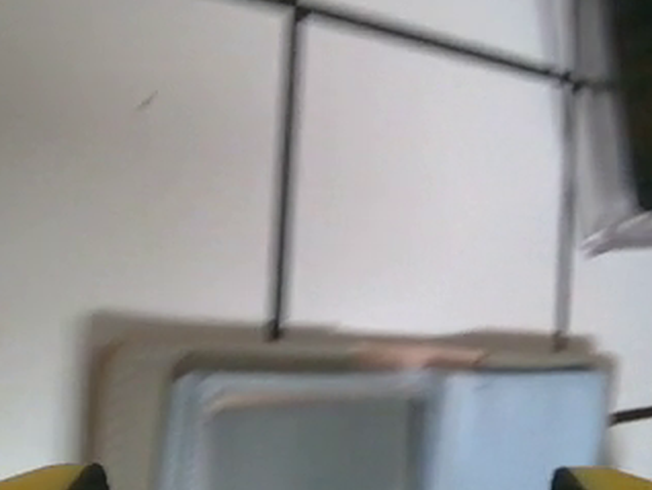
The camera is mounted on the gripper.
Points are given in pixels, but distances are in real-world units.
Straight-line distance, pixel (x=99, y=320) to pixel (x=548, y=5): 6 inches.
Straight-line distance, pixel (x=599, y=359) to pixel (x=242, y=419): 5 inches.
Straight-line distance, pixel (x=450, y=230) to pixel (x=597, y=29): 3 inches.
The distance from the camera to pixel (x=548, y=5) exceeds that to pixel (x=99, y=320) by 3 inches.
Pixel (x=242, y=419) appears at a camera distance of 6 inches.
